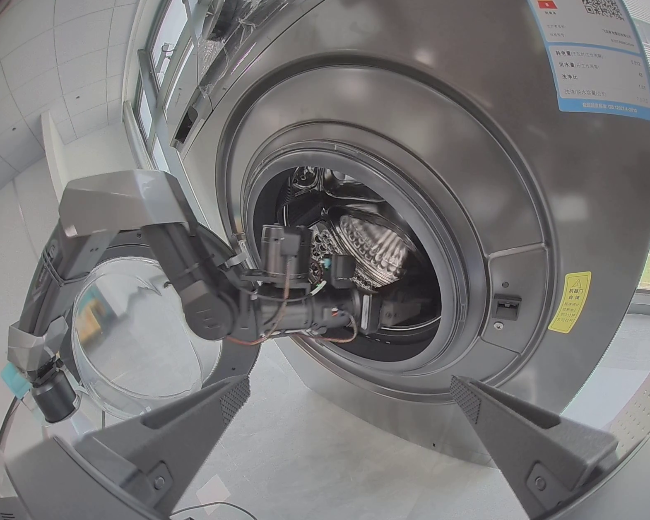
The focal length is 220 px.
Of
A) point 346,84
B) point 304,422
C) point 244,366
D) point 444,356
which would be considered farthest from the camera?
point 304,422

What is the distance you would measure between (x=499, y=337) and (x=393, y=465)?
1.498ft

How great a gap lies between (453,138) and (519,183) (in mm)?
47

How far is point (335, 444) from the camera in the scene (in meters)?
0.447

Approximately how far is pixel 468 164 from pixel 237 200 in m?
0.295

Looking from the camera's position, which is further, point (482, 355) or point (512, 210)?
point (482, 355)

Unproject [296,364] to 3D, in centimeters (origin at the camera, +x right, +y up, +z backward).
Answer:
(-8.1, -28.2, -54.4)

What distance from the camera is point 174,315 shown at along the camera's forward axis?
12.61 inches

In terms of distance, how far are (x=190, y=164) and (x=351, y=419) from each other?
70.4 cm

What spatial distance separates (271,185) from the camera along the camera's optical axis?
0.835 ft

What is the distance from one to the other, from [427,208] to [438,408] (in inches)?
11.33

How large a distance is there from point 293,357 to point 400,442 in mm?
344

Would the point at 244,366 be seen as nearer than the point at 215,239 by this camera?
No

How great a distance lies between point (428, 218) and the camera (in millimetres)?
145

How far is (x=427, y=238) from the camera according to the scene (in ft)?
0.495

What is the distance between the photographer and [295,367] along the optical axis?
1.850 feet

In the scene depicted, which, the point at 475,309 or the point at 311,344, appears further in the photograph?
the point at 311,344

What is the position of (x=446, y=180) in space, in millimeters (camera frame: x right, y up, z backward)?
(78, 53, -123)

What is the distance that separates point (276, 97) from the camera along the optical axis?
0.166 metres

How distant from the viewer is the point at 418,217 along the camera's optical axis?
0.148 metres

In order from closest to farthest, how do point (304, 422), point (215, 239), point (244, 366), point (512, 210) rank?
point (512, 210), point (215, 239), point (244, 366), point (304, 422)

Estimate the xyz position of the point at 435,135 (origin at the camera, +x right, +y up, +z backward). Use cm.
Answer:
(6.6, 7.8, -11.1)

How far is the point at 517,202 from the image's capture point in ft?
0.315
